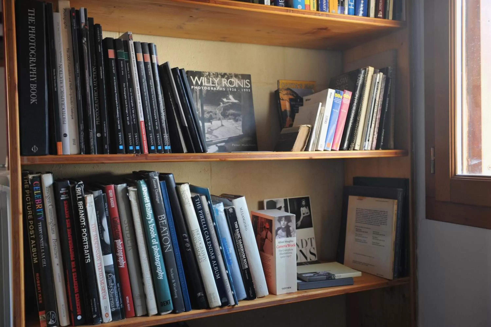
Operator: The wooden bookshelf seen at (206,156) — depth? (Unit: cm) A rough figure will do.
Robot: Around 149 centimetres.
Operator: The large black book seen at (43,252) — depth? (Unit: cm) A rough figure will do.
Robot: Around 137 centimetres.
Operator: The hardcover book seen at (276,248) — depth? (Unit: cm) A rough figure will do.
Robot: Around 156 centimetres.
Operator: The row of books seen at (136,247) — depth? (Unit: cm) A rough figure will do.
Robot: Around 145 centimetres.
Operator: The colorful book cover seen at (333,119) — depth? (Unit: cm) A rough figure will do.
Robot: Around 163 centimetres.
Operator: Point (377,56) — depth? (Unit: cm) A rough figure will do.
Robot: Around 177 centimetres.
